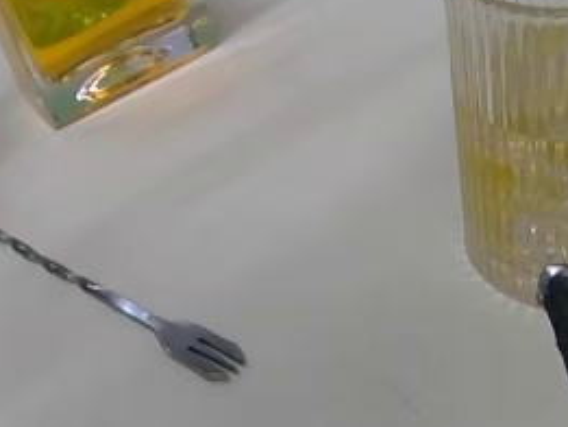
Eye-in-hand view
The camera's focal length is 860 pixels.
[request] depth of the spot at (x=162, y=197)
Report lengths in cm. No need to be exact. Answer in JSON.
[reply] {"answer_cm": 32}
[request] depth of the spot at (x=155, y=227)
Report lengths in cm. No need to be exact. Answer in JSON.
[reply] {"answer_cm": 31}
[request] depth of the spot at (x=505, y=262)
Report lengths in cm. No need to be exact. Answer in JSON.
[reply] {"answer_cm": 25}
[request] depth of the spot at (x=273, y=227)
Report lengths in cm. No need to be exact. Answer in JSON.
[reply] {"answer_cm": 30}
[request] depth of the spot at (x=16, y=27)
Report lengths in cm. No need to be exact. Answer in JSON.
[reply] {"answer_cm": 35}
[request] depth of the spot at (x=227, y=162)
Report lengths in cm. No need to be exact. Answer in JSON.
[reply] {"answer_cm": 33}
